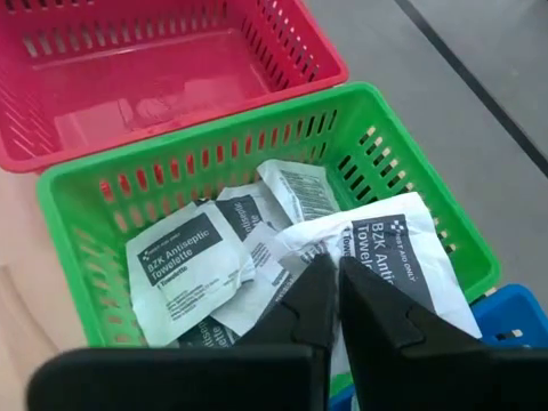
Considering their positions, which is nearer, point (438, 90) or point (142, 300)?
point (142, 300)

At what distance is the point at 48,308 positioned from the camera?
0.17 meters

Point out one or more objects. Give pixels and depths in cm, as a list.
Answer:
- green bin (83, 183): 14.2 cm

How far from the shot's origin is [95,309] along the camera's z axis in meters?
0.12

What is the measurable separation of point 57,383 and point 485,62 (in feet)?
6.76

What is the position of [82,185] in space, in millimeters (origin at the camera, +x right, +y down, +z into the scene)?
(-71, -7, 143)

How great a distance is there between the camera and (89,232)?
0.15 m

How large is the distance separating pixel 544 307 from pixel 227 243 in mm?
1433

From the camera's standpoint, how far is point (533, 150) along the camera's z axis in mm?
1501

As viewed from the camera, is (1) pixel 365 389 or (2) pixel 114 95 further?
(2) pixel 114 95

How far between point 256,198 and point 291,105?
48 millimetres

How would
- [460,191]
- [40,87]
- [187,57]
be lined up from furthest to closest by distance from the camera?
[460,191], [187,57], [40,87]

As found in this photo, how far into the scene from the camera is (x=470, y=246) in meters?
0.16

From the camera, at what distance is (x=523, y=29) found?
6.103 feet

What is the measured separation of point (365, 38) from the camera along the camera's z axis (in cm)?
157.7

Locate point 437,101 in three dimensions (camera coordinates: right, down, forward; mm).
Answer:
(690, -440, 1506)

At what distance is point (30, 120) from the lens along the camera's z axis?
0.566 feet

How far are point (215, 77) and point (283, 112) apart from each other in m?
0.09
